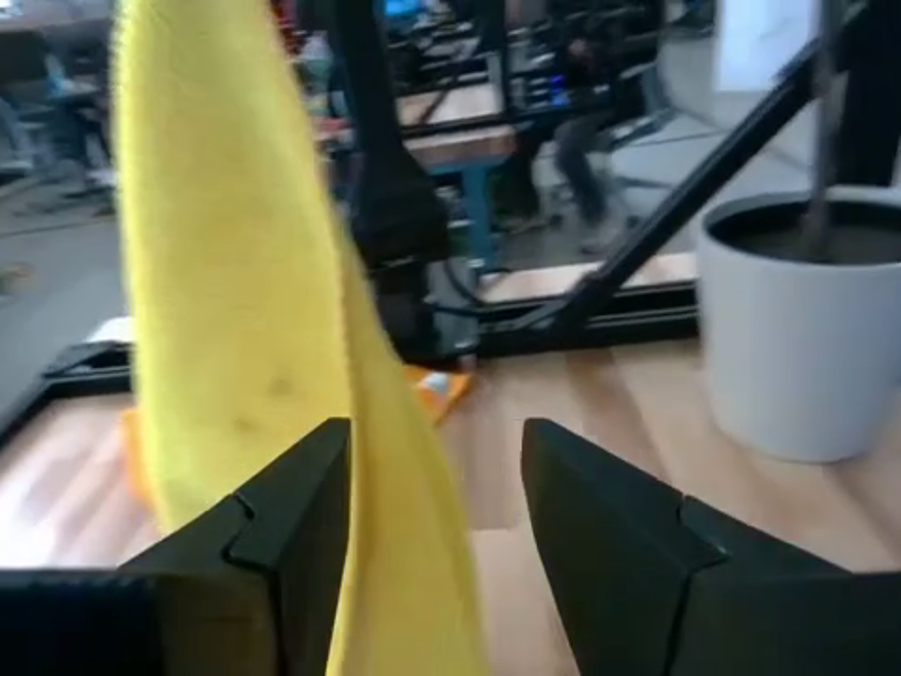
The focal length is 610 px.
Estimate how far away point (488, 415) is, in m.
0.47
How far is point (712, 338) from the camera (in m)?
0.38
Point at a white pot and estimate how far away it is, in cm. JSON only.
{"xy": [828, 320], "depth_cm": 31.9}
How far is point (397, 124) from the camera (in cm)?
51.9
